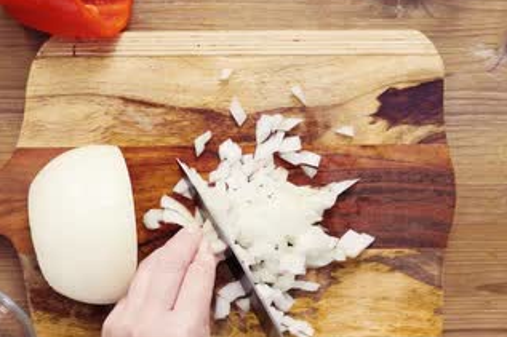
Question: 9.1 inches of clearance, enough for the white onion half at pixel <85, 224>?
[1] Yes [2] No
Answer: 1

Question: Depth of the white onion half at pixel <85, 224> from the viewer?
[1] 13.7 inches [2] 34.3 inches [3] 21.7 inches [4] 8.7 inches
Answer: 2

